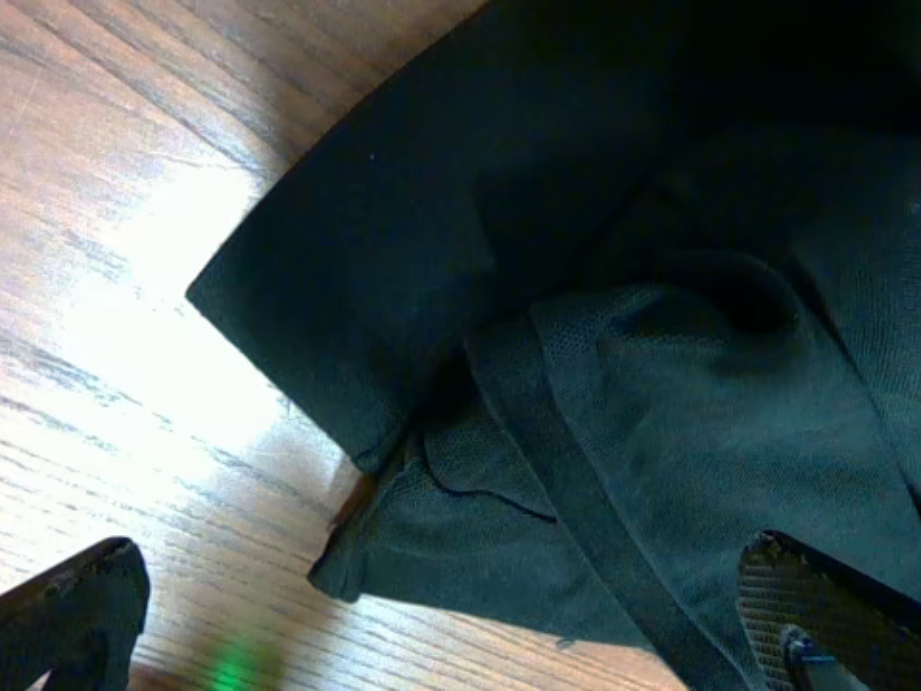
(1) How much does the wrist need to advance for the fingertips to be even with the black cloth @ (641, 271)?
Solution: About 8.8 centimeters.
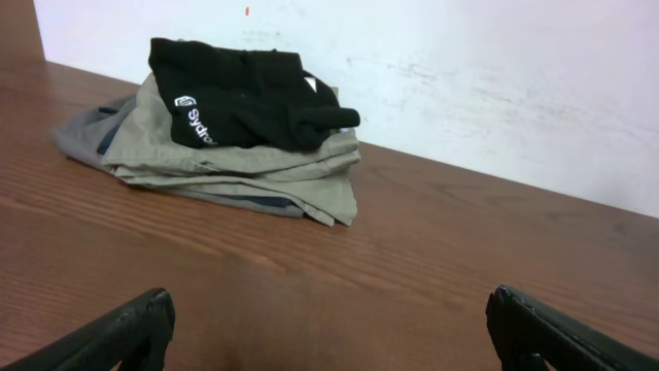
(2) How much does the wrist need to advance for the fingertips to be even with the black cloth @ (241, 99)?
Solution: About 31.1 centimeters.
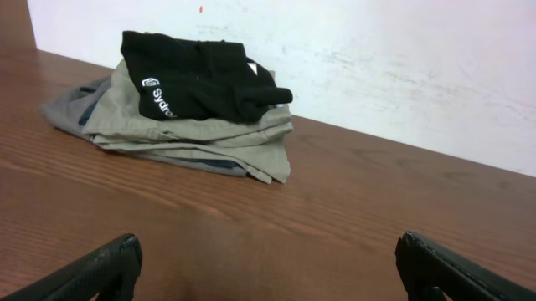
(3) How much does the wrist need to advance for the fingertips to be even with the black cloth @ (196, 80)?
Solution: About 31.1 centimeters.
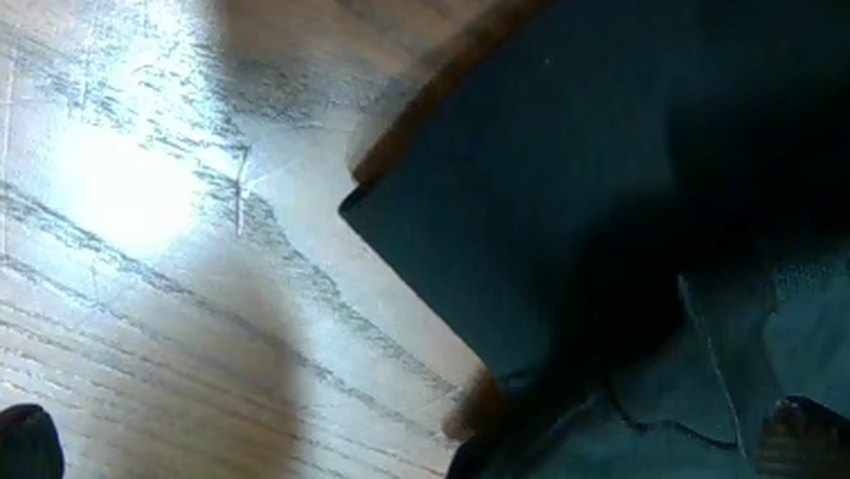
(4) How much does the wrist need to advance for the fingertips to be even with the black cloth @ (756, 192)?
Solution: About 8.5 centimeters.
